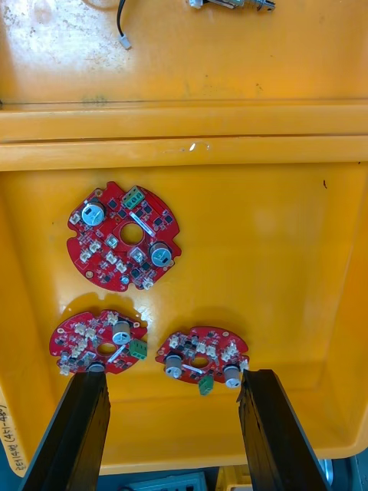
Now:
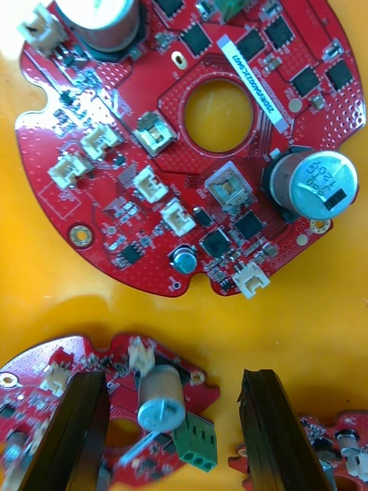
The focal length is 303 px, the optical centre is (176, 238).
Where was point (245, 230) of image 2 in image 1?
[145, 267]
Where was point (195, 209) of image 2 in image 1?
[127, 262]
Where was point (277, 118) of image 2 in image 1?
[150, 232]
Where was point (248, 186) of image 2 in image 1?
[144, 253]
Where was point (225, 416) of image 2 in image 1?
[151, 338]
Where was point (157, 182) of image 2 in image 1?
[114, 255]
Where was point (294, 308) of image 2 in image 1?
[170, 291]
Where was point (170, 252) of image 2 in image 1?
[120, 277]
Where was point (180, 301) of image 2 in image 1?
[126, 293]
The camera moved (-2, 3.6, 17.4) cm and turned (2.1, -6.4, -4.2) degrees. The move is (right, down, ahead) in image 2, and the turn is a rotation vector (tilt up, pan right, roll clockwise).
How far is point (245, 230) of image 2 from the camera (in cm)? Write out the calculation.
Same point in image 1: (145, 267)
Lens distortion: small
Without the rotation = (145, 267) rotated by (-2.1, 6.4, 4.2) degrees = (176, 277)
Shift in x = 176 - 245 = -69 px
Pixels from centre = 176 - 176 = 0 px
Depth = (focal length · move right - pixels from centre · move ahead) / shift = (303 · (-2) - 0 · 17.4) / (-69) = (-606 - 0) / (-69) = -606 / (-69) = 8.8 cm
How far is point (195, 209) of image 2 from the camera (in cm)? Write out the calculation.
Same point in image 1: (127, 262)
Lens distortion: small
Without the rotation = (127, 262) rotated by (-2.1, 6.4, 4.2) degrees = (159, 270)
Shift in y = 270 - 209 = 61 px
Pixels from centre = 270 - 238 = 32 px
Depth = (focal length · move down - pixels from centre · move ahead) / shift = (303 · 3.6 - 32 · 17.4) / 61 = (1090.8 - 556.8) / 61 = 534 / 61 = 8.8 cm
